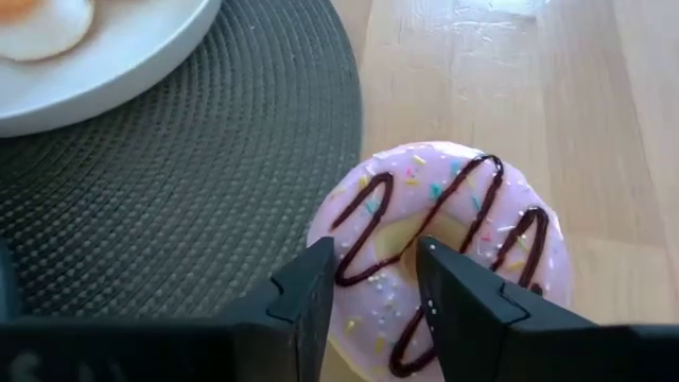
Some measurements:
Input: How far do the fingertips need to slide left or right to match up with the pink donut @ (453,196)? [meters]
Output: right 0.023 m
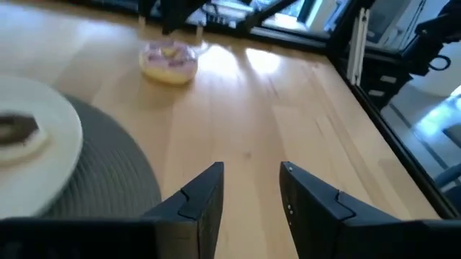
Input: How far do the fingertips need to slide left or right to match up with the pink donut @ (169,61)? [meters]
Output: left 0.100 m
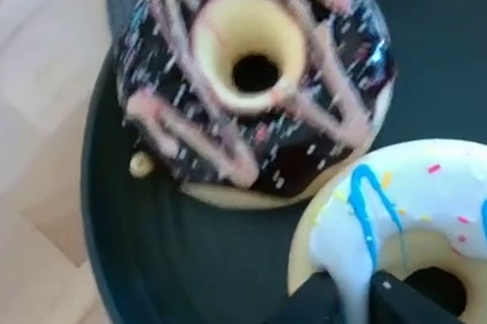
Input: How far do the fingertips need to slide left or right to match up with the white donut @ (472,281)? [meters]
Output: right 0.033 m
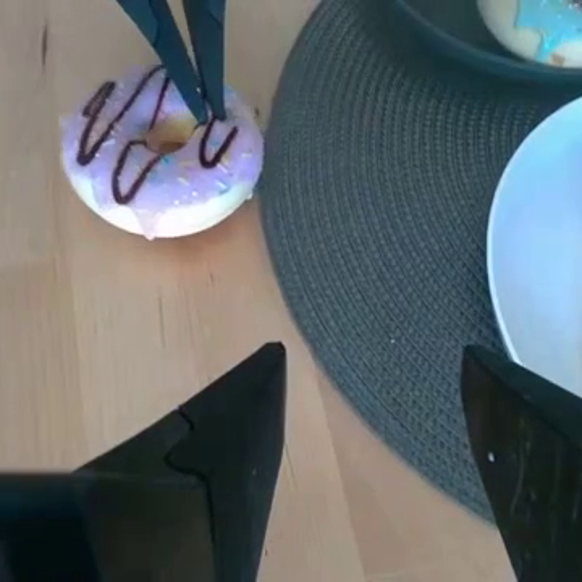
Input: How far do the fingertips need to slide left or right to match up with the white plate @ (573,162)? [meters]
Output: right 0.104 m
